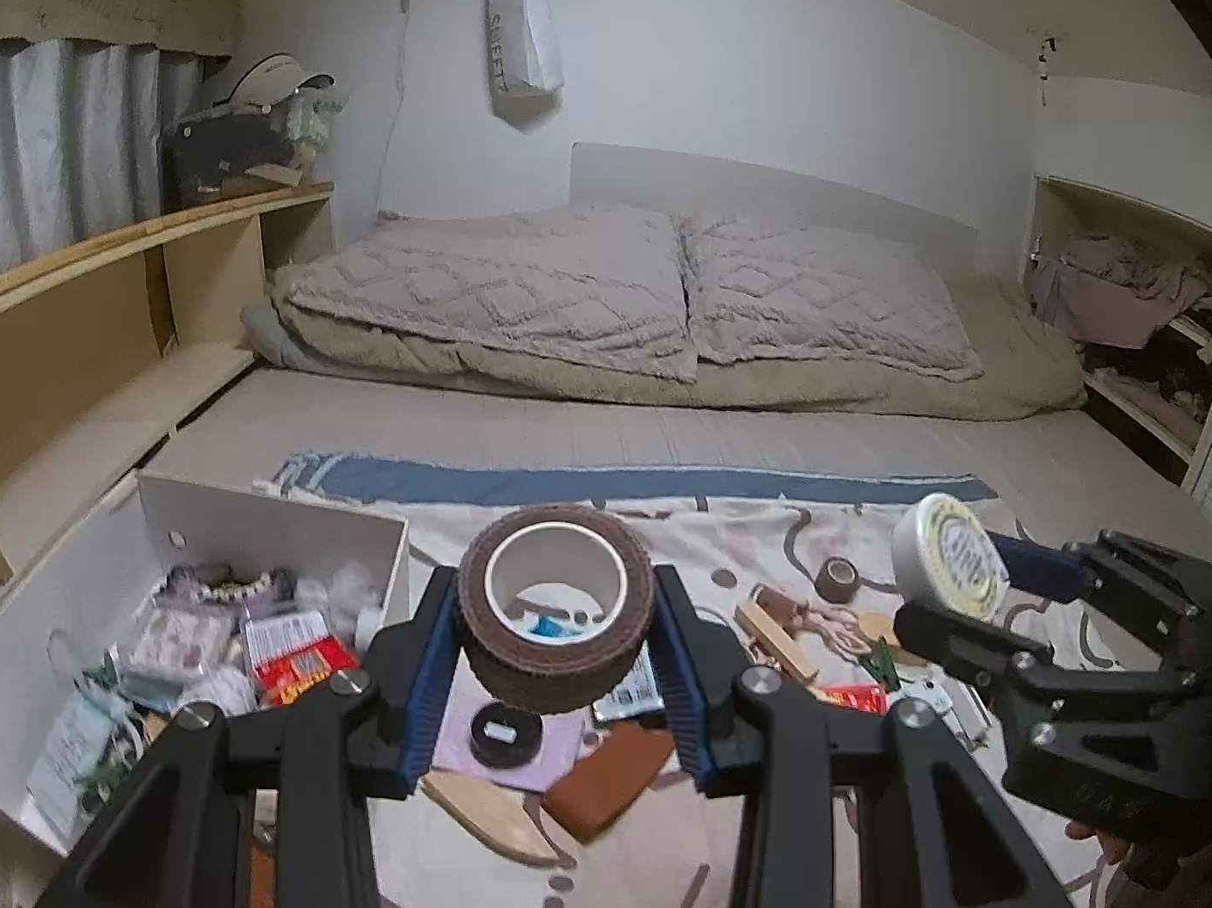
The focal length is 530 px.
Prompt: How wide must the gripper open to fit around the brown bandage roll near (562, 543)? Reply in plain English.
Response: Around 3.7cm across.

